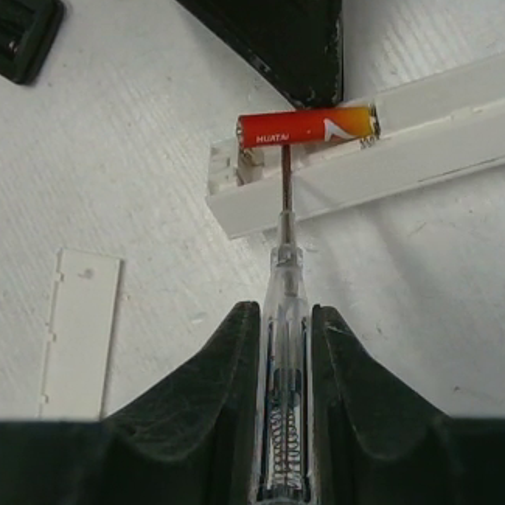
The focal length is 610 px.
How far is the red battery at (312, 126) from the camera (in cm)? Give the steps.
Real span ~ 4.3 cm
Edge pixels: (238, 132), (377, 121)
Span in the image = sqrt((377 - 238)**2 + (132 - 121)**2) = 139 px
Depth = focal length * real span / span in the image = 610 * 4.3 / 139 = 18.9 cm
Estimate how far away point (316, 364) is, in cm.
11.2
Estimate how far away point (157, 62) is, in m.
0.23
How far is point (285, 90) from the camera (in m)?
0.19
